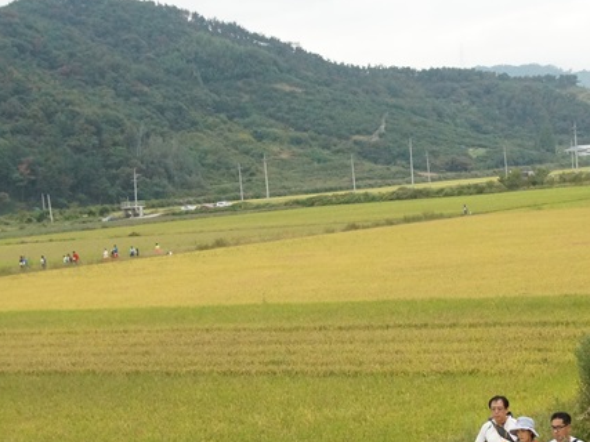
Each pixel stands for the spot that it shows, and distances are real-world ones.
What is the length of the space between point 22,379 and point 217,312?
32.4 feet

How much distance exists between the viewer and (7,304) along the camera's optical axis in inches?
1864

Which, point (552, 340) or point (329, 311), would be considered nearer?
point (552, 340)

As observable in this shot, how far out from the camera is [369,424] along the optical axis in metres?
18.5

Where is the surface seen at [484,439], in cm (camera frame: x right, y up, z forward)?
(184, -213, 1099)

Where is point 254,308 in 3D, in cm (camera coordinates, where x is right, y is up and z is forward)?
(-128, -286, 3763)

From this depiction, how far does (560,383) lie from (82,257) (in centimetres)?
5534

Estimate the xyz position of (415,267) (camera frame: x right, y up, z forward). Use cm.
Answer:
(491, -189, 4685)

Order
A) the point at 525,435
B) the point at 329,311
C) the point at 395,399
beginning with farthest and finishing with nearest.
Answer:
the point at 329,311
the point at 395,399
the point at 525,435

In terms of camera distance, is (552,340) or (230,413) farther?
(552,340)

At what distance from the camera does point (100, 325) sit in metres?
37.9

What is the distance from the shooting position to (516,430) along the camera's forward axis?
10.5 meters

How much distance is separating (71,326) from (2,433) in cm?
1666

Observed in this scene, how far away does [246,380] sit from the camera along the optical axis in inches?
986

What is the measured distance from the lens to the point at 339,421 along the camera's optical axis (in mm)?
18990

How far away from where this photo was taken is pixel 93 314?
4087 centimetres

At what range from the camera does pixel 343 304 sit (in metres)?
36.5

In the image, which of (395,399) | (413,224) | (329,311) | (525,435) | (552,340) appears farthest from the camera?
(413,224)

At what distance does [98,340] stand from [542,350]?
14677 mm

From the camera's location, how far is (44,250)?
79746mm

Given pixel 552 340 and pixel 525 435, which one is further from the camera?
pixel 552 340

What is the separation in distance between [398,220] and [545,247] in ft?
93.3

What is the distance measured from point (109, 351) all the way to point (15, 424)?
919 centimetres
